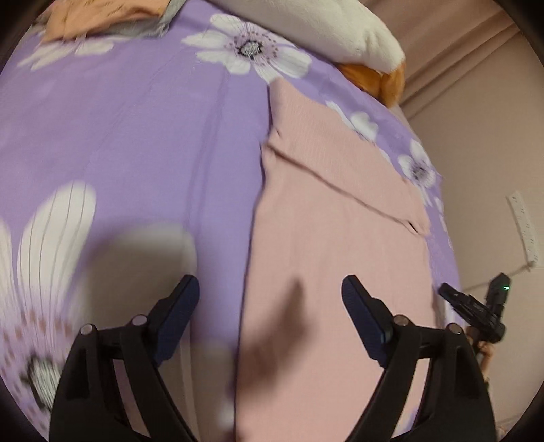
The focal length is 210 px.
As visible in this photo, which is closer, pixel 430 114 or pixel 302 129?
pixel 302 129

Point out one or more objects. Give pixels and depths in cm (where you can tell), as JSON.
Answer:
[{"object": "pink garment", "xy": [326, 231], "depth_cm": 20.8}, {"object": "purple flowered bedsheet", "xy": [136, 136], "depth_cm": 13.8}, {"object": "power strip", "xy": [525, 228]}]

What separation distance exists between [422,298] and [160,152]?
0.429 metres

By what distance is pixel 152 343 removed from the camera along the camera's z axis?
64 millimetres

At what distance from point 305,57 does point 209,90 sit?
0.821 ft

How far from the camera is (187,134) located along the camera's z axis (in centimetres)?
16.8

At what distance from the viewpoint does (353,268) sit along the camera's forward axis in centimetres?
21.0

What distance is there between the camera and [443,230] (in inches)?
22.87

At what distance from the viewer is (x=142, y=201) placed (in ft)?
0.412

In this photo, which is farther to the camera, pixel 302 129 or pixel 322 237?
pixel 302 129

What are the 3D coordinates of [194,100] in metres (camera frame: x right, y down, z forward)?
(-0.087, -0.134, 0.189)

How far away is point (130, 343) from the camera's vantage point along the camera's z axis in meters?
0.055

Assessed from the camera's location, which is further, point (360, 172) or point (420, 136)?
point (420, 136)

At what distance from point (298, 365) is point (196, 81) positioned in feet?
1.030

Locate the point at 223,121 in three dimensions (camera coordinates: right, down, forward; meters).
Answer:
(-0.053, -0.107, 0.199)

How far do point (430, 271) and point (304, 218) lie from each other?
1.290 ft

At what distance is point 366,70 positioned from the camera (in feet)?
1.188

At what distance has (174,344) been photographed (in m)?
0.076
